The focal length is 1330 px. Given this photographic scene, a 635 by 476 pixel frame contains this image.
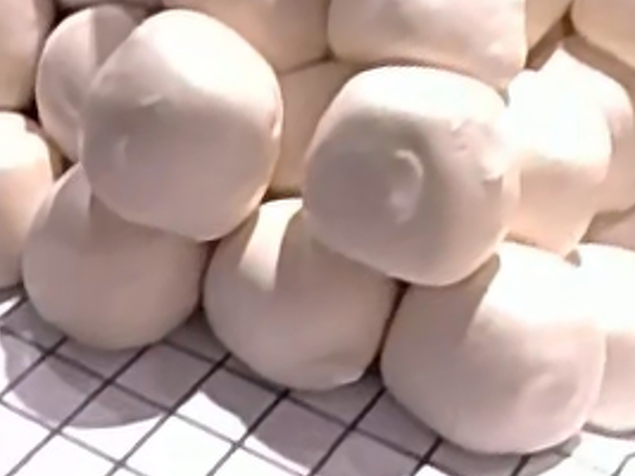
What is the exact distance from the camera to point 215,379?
626 millimetres

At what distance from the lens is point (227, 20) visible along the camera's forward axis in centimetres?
63.1

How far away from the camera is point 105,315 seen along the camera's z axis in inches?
25.14

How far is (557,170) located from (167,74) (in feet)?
0.61

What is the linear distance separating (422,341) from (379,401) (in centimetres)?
3.9

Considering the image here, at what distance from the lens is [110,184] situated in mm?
591

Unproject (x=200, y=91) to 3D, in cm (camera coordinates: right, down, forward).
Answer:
(-5.0, -6.2, 57.0)

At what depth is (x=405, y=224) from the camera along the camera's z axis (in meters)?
0.56

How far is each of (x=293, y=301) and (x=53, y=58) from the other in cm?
18.6

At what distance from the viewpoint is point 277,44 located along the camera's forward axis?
62.9 cm

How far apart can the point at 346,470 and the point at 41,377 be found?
153 mm

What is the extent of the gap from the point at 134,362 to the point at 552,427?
0.640 ft

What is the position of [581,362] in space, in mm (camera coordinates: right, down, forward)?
(111, 54, 584)

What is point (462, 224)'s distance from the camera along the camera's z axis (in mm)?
557

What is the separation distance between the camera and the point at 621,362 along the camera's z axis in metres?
0.64

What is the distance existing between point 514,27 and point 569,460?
0.19m

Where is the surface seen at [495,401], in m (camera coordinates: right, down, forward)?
(0.075, 0.070, 0.582)

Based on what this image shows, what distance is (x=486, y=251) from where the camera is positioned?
22.39 inches
